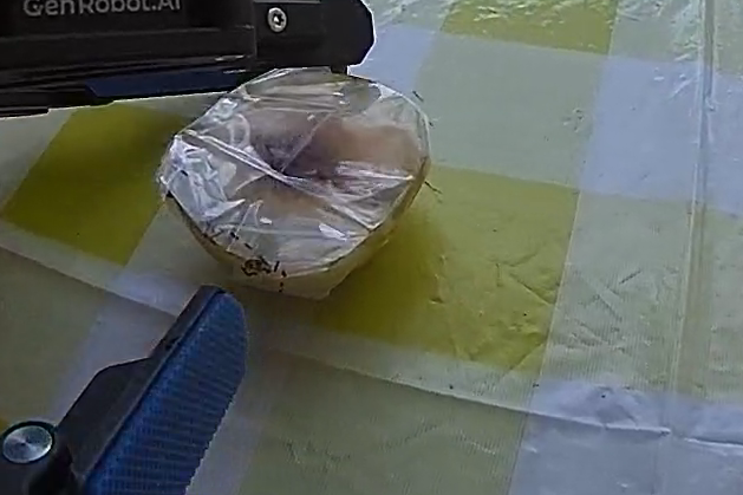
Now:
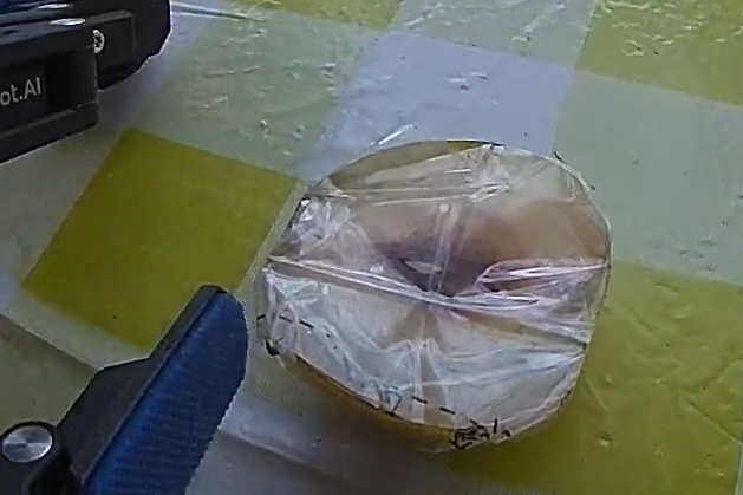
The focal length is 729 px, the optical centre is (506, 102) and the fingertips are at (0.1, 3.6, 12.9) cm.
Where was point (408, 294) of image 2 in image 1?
[261, 169]
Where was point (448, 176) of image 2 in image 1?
[325, 97]
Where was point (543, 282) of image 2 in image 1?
[358, 181]
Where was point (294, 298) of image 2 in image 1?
[187, 159]
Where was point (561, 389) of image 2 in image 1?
[341, 253]
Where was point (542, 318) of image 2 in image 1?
[345, 204]
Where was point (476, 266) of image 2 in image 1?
[318, 161]
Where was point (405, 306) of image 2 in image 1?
[254, 176]
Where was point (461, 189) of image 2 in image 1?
[331, 106]
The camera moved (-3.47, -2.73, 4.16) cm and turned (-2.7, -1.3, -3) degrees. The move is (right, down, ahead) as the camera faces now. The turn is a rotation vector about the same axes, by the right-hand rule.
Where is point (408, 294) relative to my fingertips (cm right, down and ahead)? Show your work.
Same point in image 1: (261, 169)
Lens distortion: small
Without the rotation = (261, 169) rotated by (2.7, 1.3, 3) degrees = (278, 122)
Disparity in y = 122 − 294 = -172 px
Pixels from centre = 122 − 102 = 20 px
Depth = (focal length × move down − pixels from centre × move ahead) / disparity = (729 × (-2.73) − 20 × 4.16) / (-172) = (-1990.17 − 83.2) / (-172) = -2073.37 / (-172) = 12.1 cm
Right of the camera ≈ -1.7 cm
Down from the camera ≈ 3.3 cm
From the fingertips = (right, down, depth) − fingertips = (-1.7, 3.3, 12.1) − (0.1, 3.6, 12.9) = (-1.8, -0.3, -0.8) cm
Would closing now pinch that exact spot? yes
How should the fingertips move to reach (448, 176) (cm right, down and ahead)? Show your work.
Same point in image 1: (325, 97)
Lens distortion: small
Without the rotation = (325, 97) rotated by (2.7, 1.3, 3) degrees = (344, 54)
Disparity in y = 54 − 176 = -122 px
Pixels from centre = 54 − 102 = -48 px
Depth = (focal length × move down − pixels from centre × move ahead) / disparity = (729 × (-2.73) − (-48) × 4.16) / (-122) = (-1990.17 − (-199.68)) / (-122) = -1790.49 / (-122) = 14.7 cm
Right of the camera = (x − centre x) × depth / focal length = (448 − 506) × 14.7 / 729 = -1.2 cm
Down from the camera = (y − centre y) × depth / focal length = (176 − 102) × 14.7 / 729 = 1.5 cm
From the fingertips = (right, down, depth) − fingertips = (-1.2, 1.5, 14.7) − (0.1, 3.6, 12.9) = (-1.3, -2.1, 1.8) cm
Would closing now pinch that exact spot? no
